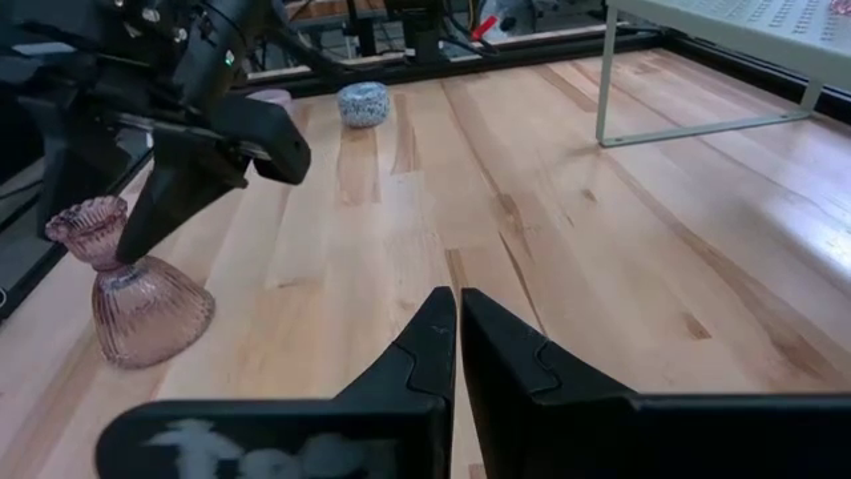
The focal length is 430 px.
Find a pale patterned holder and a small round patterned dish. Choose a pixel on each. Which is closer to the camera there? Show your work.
Pale patterned holder: at (152, 306), depth ~ 25.7 cm
Small round patterned dish: at (362, 99), depth ~ 50.2 cm
Depths: 25.7 < 50.2
Answer: pale patterned holder
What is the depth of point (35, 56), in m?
0.224
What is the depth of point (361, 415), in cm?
3.4
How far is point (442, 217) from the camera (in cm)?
35.2
